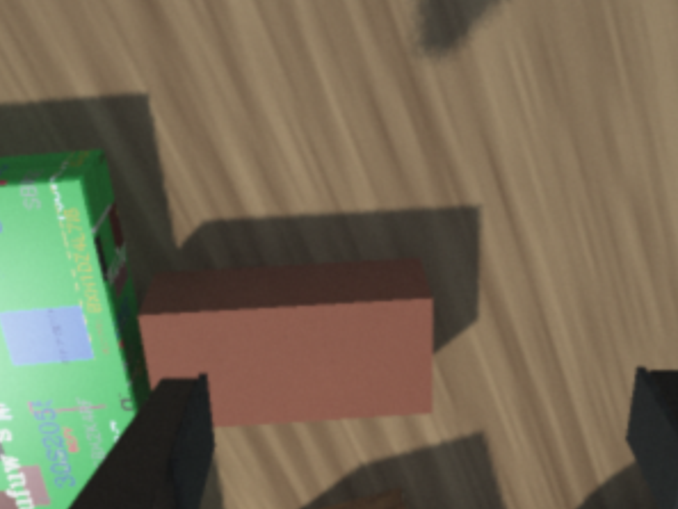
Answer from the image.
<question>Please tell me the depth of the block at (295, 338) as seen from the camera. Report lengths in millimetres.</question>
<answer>Approximately 211 mm.</answer>
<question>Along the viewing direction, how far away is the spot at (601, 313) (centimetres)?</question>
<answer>Approximately 23.9 cm.</answer>
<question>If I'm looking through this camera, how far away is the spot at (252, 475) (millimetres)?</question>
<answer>Approximately 260 mm.</answer>
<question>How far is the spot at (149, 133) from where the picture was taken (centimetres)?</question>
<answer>Approximately 21.3 cm.</answer>
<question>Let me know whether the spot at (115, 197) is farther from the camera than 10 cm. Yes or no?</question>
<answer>Yes.</answer>
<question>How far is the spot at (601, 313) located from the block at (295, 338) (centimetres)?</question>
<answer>Approximately 9.4 cm.</answer>
